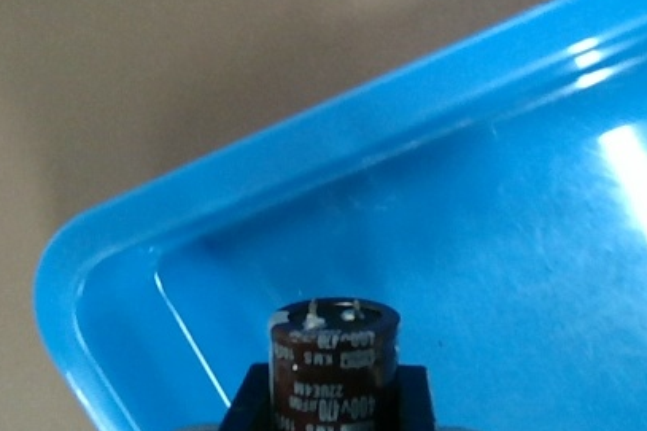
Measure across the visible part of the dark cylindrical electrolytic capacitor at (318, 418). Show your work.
Real size ≈ 2.7 cm
Endpoints: (274, 418), (396, 418)
Size in pixels = 396 - 274 = 122 px
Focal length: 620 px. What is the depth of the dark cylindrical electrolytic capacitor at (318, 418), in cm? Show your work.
Distance = focal length · real size / size in pixels = 620 · 2.7 / 122 = 13.7 cm
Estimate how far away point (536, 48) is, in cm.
13.6
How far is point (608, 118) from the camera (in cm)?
16.5
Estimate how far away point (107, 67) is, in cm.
18.4
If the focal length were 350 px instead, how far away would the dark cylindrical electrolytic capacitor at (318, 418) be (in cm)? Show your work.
Distance = focal length · real size / size in pixels = 350 · 2.7 / 122 = 7.7 cm
